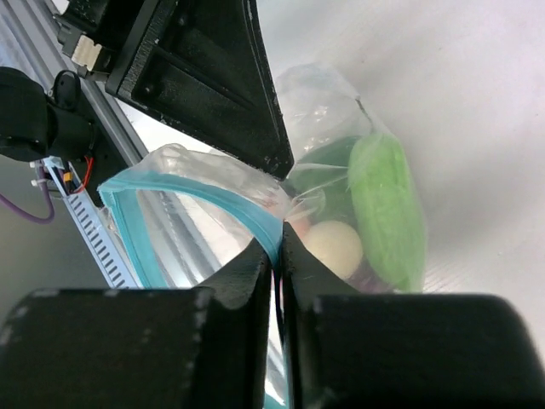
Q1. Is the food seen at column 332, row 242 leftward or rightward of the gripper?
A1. The food seen at column 332, row 242 lies to the gripper's right.

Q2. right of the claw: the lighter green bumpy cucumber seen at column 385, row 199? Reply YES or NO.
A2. YES

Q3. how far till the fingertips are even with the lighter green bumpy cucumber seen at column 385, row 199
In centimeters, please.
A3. Moving straight along its axis, the tool tip reaches the level of the lighter green bumpy cucumber seen at column 385, row 199 after 11.1 centimeters.

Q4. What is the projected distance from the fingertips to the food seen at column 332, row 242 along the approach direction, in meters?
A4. Moving straight along its axis, the tool tip reaches the level of the food seen at column 332, row 242 after 0.081 meters.

